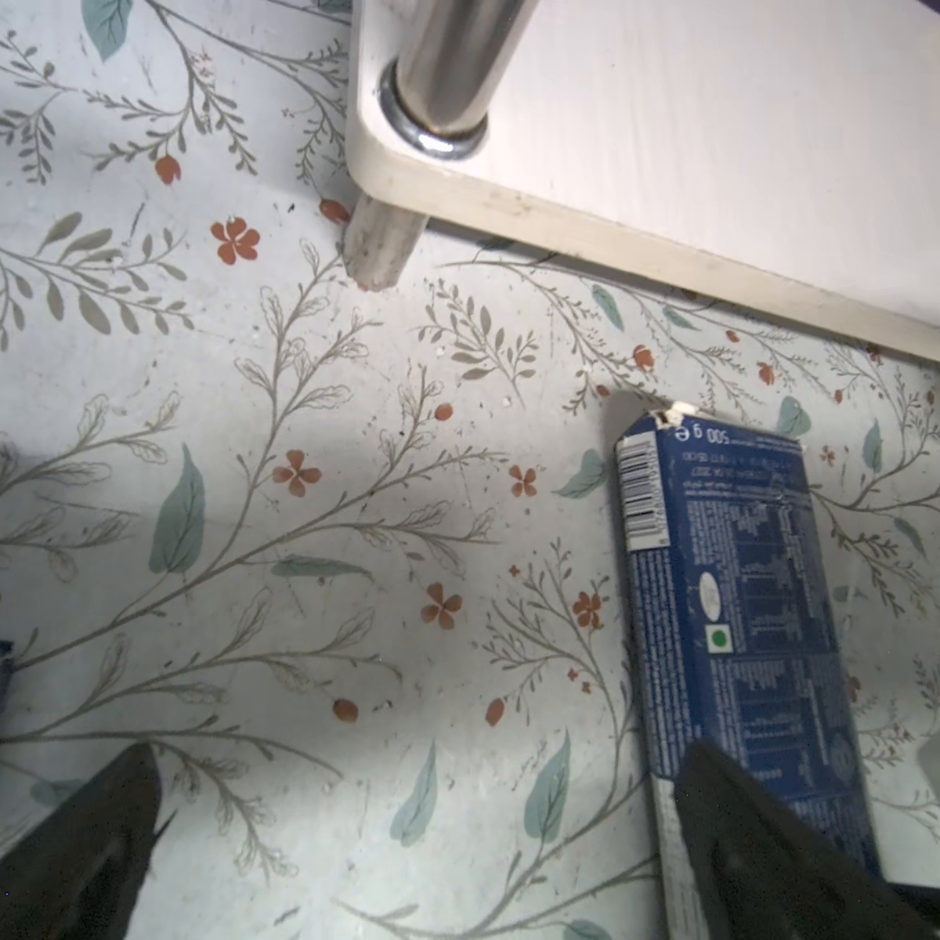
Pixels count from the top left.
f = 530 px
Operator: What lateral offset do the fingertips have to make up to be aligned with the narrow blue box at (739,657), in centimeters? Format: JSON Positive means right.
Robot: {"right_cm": 10.4}
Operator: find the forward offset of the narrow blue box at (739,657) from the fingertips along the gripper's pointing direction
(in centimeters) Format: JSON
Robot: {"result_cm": 6.3}
